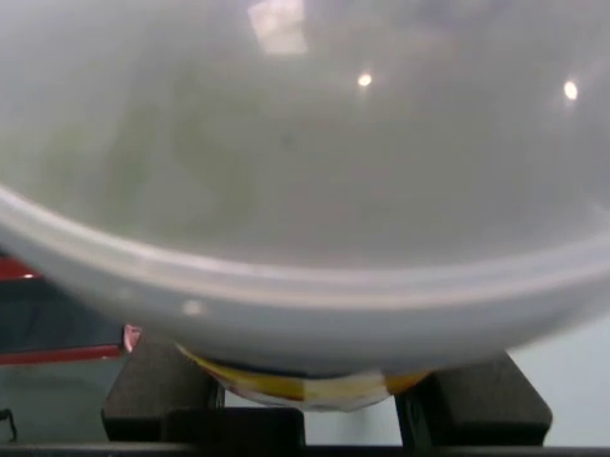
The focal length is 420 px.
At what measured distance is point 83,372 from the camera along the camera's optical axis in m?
0.98

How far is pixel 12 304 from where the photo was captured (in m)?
0.93

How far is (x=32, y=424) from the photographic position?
2.999ft

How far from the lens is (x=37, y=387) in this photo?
0.94 m

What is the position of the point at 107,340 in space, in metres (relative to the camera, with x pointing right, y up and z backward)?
(-0.466, -0.266, -0.942)

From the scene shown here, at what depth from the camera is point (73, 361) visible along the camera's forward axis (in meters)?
0.98

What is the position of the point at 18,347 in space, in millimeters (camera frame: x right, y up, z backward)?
(-658, -274, -898)

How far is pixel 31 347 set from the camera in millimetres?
904

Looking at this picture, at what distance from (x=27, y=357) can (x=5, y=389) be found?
0.11 m

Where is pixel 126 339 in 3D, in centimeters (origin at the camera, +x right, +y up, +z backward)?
(-41.9, -26.1, -94.1)

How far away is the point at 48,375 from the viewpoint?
0.96 metres

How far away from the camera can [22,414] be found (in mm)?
915

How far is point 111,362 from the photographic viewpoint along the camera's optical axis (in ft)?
3.27
